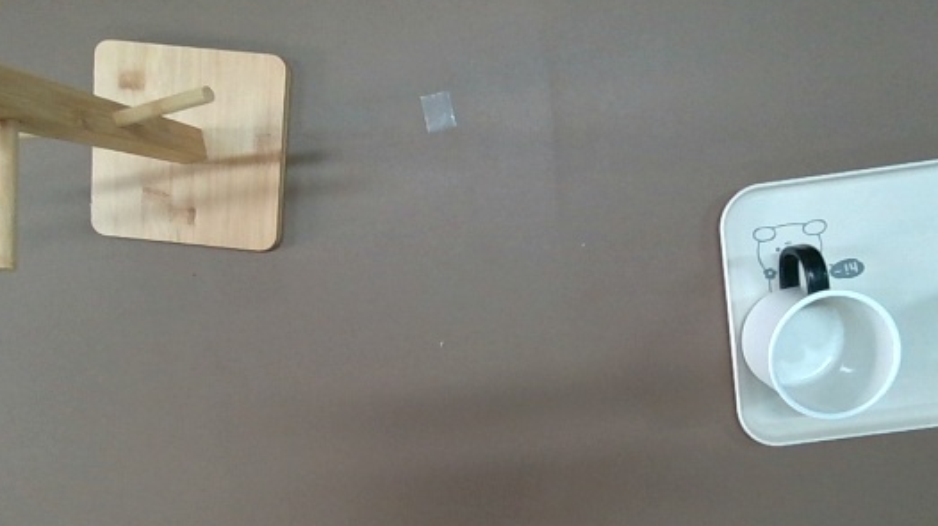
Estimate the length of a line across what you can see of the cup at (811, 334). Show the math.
True size ≈ 11.0 cm
Edges: (767, 296), (881, 395)
Size in pixels = √((881 - 767)² + (395 - 296)²) = 151 px
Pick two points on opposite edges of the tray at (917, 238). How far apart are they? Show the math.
True size ≈ 21.8 cm
Edges: (883, 168), (915, 428)
Size in pixels = √((915 - 883)² + (428 - 168)²) = 262 px
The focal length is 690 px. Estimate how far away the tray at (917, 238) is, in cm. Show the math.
Distance = focal length × true size / size in pixels = 690 × 21.8 / 262 = 57.4 cm
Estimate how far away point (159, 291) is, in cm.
59.1
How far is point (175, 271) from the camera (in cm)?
58.9
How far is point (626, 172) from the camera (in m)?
0.56
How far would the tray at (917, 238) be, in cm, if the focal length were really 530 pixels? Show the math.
Distance = focal length × true size / size in pixels = 530 × 21.8 / 262 = 44.1 cm
